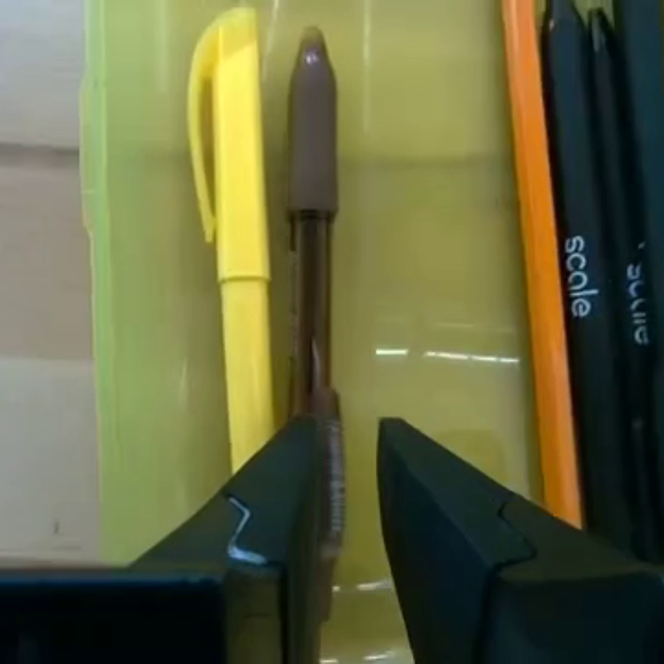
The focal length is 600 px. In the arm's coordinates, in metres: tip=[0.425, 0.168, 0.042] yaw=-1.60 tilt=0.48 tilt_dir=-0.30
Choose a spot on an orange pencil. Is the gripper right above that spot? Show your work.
Orange pencil: pixel (537, 240)
Going straight down, the gripper lands at: (330, 437)
Error right in the picture: about 0.049 m
Error up in the picture: about 0.044 m
Picture right, in the arm's axes = (cos(yaw), sin(yaw)) = (cos(-1.60), sin(-1.60)) = (-0.029, -1.000)
Picture up, in the arm's axes = (-sin(yaw), cos(yaw)) = (1.000, -0.029)
Move = error right * picture right + error up * picture up = 0.049 * (-0.029, -1.000) + 0.044 * (1.000, -0.029) = (0.043, -0.050) m
New position = tip + move = (0.425, 0.168) + (0.043, -0.050) = (0.468, 0.118) m
Distance to move = sqrt(0.043^2 + (-0.050)^2) = 0.066 m
Lined up (within 0.02 m)? 0.066 >= 0.02, so no
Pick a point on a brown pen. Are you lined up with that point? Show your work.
Brown pen: pixel (316, 240)
Going straight down, the gripper lands at: (330, 437)
Error right in the picture: about -0.002 m
Error up in the picture: about 0.043 m
Picture right, in the arm's axes = (cos(yaw), sin(yaw)) = (cos(-1.60), sin(-1.60)) = (-0.029, -1.000)
Picture up, in the arm's axes = (-sin(yaw), cos(yaw)) = (1.000, -0.029)
Move = error right * picture right + error up * picture up = -0.002 * (-0.029, -1.000) + 0.043 * (1.000, -0.029) = (0.043, 0.001) m
New position = tip + move = (0.425, 0.168) + (0.043, 0.001) = (0.468, 0.169) m
Distance to move = sqrt(0.043^2 + 0.001^2) = 0.043 m
Lined up (within 0.02 m)? 0.043 >= 0.02, so no
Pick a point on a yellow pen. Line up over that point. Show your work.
Yellow pen: pixel (233, 220)
Going straight down, the gripper lands at: (330, 437)
Error right in the picture: about -0.020 m
Error up in the picture: about 0.046 m
Picture right, in the arm's axes = (cos(yaw), sin(yaw)) = (cos(-1.60), sin(-1.60)) = (-0.029, -1.000)
Picture up, in the arm's axes = (-sin(yaw), cos(yaw)) = (1.000, -0.029)
Move = error right * picture right + error up * picture up = -0.020 * (-0.029, -1.000) + 0.046 * (1.000, -0.029) = (0.047, 0.019) m
New position = tip + move = (0.425, 0.168) + (0.047, 0.019) = (0.472, 0.187) m
Distance to move = sqrt(0.047^2 + 0.019^2) = 0.051 m
Lined up to begin with (within 0.02 m)? 0.051 >= 0.02, so no
